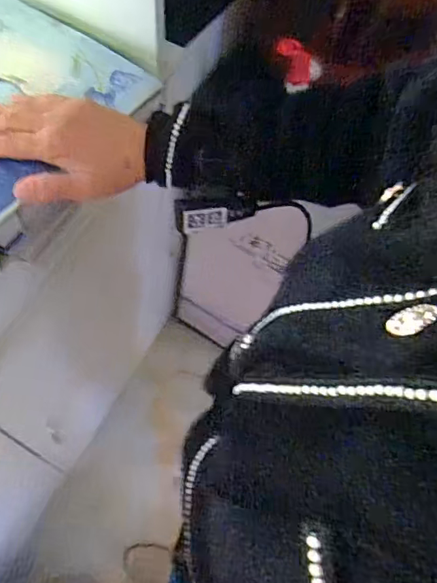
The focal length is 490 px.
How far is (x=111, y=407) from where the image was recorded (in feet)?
3.920

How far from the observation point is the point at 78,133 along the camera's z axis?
37.6 centimetres

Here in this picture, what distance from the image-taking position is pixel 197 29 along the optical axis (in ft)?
1.816

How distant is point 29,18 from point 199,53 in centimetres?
21.2

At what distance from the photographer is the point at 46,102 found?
1.255 feet

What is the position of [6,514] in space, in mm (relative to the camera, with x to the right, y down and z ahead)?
(-424, 428, 959)

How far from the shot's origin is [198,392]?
1326mm

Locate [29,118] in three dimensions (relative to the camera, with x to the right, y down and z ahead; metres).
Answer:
(-0.157, -0.144, 0.370)

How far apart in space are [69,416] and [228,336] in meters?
0.421

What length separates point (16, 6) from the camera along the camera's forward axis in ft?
1.559

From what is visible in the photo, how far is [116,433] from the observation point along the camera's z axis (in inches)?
47.09

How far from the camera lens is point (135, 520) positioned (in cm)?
120.3

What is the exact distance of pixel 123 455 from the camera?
1199 mm

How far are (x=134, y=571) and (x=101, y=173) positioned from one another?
1092mm

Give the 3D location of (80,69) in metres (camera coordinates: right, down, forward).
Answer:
(-0.137, -0.220, 0.441)

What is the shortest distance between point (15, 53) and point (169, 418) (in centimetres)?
100.9
